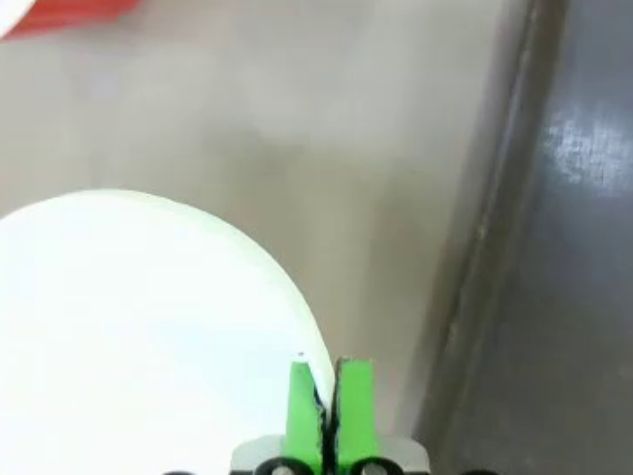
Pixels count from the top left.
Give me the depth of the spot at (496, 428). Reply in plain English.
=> About 275 mm from the camera.
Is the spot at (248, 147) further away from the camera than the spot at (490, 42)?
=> Yes.
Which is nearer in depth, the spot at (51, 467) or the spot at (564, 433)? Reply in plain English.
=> The spot at (51, 467) is nearer the lens.
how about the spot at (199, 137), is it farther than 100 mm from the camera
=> Yes.
